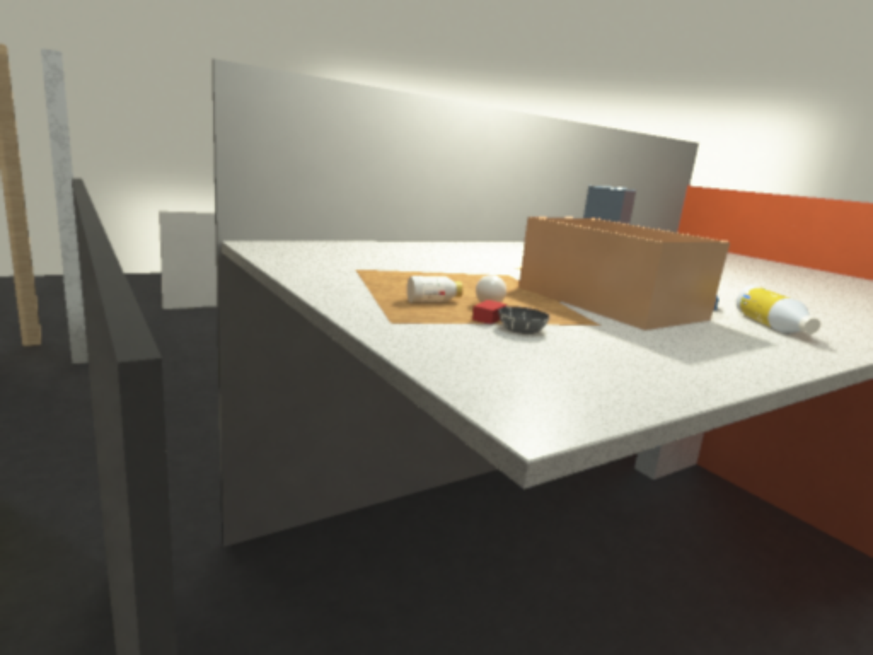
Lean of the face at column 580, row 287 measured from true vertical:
0 deg
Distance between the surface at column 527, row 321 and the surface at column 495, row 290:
0.15 metres
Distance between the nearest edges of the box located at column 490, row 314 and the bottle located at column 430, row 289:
0.07 metres
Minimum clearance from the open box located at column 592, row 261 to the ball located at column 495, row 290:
0.15 metres
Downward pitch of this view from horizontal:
17 deg
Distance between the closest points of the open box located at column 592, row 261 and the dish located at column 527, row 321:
0.18 metres
